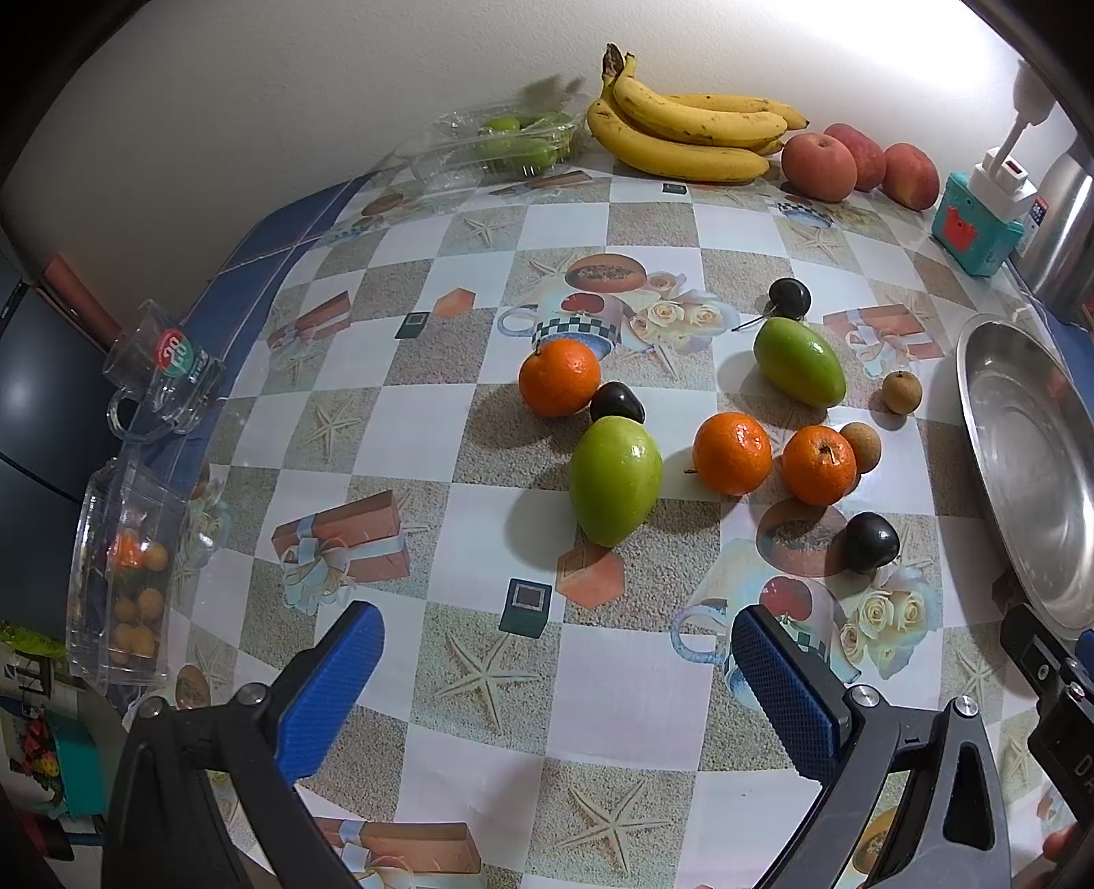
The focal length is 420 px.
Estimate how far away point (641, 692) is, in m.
0.16
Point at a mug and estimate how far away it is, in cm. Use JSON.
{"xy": [590, 319], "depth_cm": 24.0}
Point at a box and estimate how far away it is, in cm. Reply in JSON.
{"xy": [355, 541], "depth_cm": 20.9}
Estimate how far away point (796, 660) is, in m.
0.08
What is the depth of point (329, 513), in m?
0.22
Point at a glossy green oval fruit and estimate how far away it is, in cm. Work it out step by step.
Pixel: (617, 458)
Edges: (598, 544), (627, 418)
Apparent size = √((627 − 598)² + (544 − 418)²) = 129 px
True size ≈ 5.4 cm
Distance = focal length × true size / apparent size = 420 × 5.4 / 129 = 17.6 cm
